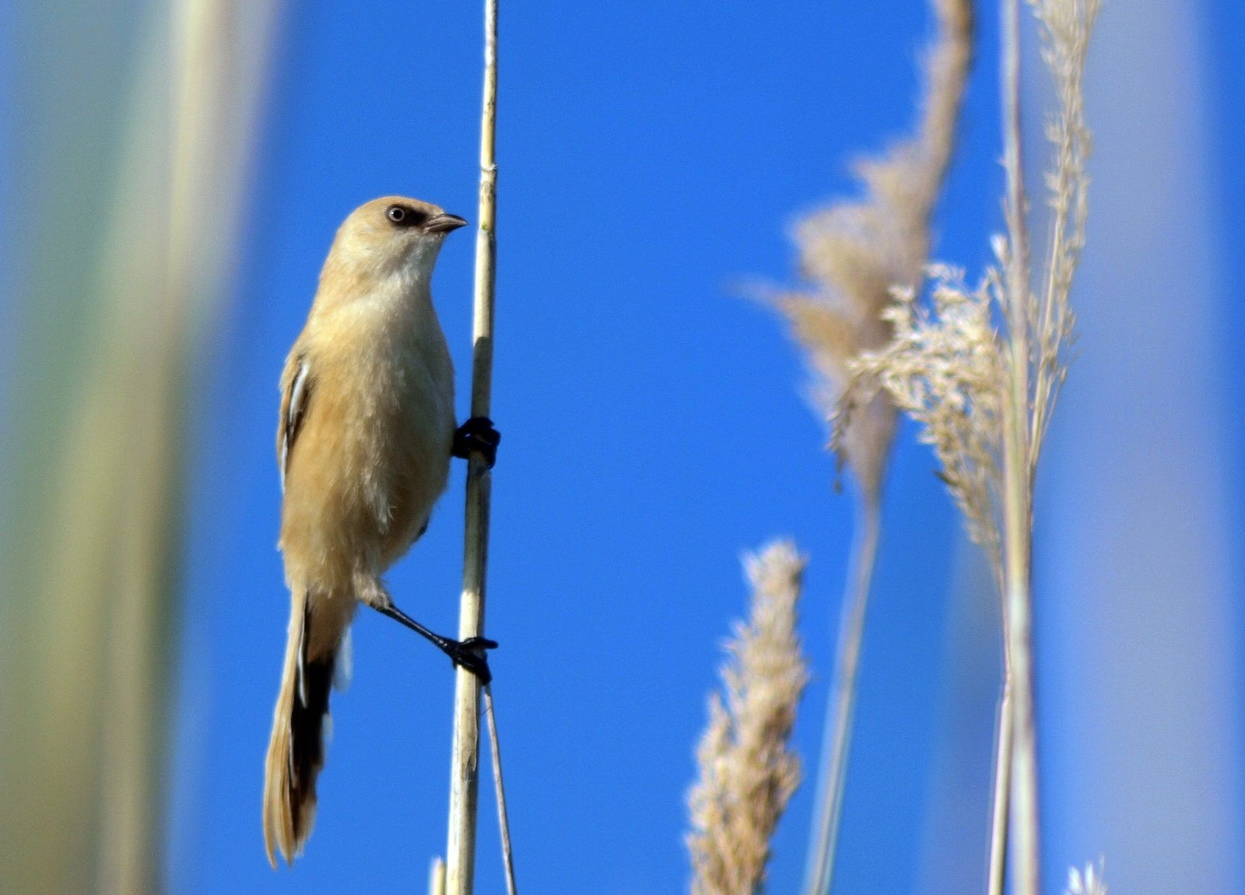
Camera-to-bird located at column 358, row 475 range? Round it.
44 centimeters
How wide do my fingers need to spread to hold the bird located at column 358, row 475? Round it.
5 centimeters
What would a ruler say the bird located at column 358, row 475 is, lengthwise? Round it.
15 centimeters
